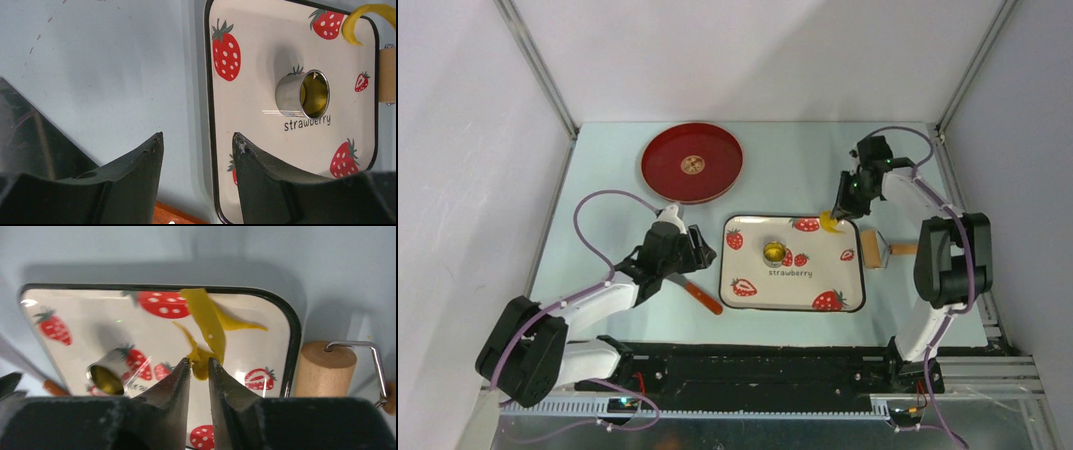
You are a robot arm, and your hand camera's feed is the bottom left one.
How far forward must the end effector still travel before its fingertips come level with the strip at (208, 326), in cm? ~2.0 cm
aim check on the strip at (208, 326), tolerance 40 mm Yep
